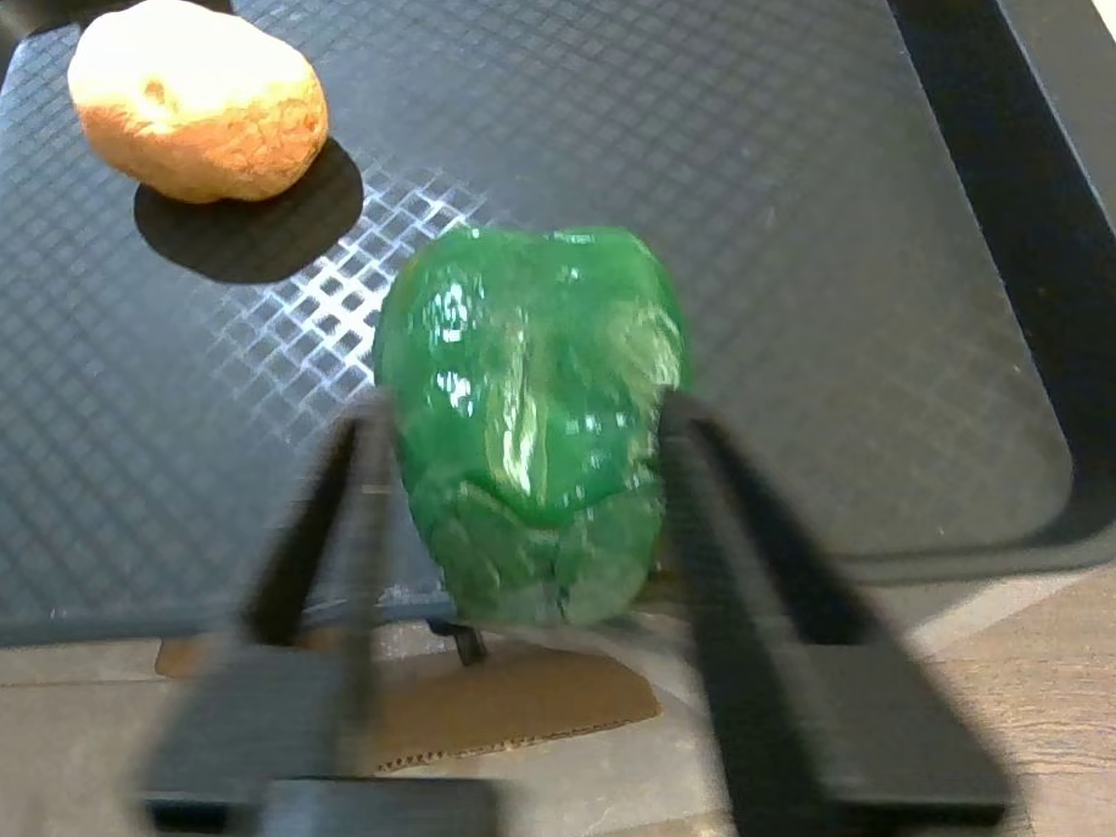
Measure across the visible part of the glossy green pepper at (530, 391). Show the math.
Physical span ≈ 8.9 cm
Edge pixels: (529, 233), (533, 624)
Span in pixels = √((533 − 529)² + (624 − 233)²) = 391 px
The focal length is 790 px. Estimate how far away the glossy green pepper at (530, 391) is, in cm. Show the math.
Depth = focal length × physical span / span in pixels = 790 × 8.9 / 391 = 18.0 cm
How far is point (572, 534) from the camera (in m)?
0.156
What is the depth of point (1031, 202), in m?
0.220
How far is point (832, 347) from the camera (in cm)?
22.5
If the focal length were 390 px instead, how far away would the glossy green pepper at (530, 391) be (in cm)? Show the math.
Depth = focal length × physical span / span in pixels = 390 × 8.9 / 391 = 8.9 cm
